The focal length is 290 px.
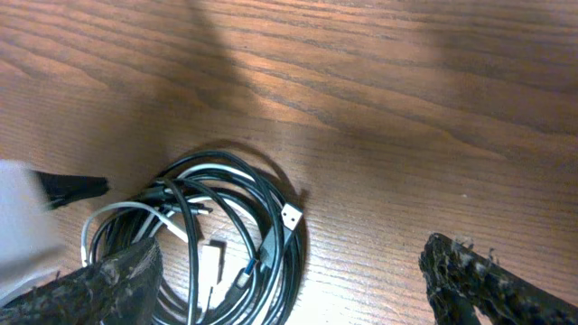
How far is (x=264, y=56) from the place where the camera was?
0.705ft

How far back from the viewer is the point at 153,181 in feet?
0.707

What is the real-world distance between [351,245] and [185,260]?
115 mm

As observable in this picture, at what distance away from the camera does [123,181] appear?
224 mm

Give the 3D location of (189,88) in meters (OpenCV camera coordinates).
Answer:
(-0.074, -0.055, 0.223)

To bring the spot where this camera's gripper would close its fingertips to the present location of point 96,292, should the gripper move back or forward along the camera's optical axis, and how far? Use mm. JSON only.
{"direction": "back", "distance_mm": 30}

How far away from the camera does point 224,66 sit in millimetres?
220

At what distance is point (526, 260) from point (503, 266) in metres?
0.013

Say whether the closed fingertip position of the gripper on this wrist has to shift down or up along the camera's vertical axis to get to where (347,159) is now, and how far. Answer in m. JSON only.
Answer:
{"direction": "up", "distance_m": 0.036}

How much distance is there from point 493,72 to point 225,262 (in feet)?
0.704

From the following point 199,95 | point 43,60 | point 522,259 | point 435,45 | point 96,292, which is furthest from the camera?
point 43,60

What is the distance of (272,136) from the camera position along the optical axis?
0.675 feet

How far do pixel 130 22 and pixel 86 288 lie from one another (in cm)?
24.4

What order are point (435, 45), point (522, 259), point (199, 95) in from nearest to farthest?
point (522, 259), point (435, 45), point (199, 95)

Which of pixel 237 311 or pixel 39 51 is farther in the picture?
pixel 39 51

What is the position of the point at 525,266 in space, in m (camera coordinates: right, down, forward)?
(0.138, 0.061, 0.167)

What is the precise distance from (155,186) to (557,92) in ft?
0.874

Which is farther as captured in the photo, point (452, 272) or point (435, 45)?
point (435, 45)

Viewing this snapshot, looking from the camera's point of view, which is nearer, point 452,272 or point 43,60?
point 452,272

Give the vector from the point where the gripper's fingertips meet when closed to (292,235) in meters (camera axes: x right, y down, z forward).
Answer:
(0.004, 0.012, 0.092)

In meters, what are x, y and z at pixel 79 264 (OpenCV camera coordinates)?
(-0.159, 0.079, 0.222)

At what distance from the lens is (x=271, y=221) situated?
19.7cm

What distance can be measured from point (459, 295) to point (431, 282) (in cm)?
1.2

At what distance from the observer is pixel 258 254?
0.191 m

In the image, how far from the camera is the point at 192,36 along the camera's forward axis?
0.229 metres

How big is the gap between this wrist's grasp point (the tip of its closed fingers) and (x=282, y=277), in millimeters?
101

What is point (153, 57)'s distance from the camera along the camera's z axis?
9.17 inches
